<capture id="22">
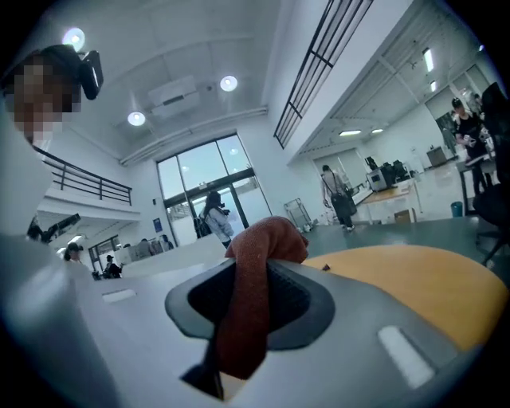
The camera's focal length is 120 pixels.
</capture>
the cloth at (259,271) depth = 9 centimetres
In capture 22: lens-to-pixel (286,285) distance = 7 centimetres
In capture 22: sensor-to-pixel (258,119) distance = 413 centimetres
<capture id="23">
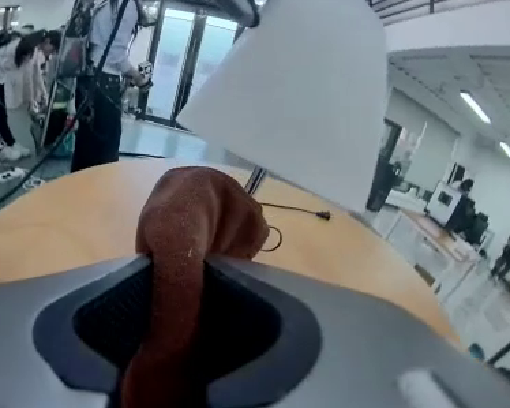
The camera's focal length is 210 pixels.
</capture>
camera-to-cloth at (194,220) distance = 10 centimetres
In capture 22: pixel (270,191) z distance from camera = 380 centimetres
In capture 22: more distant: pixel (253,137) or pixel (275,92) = pixel (253,137)
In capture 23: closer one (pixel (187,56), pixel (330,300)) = pixel (330,300)
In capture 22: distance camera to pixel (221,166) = 400 centimetres
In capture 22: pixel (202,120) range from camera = 374 centimetres
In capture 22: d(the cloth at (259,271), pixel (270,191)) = 376 centimetres
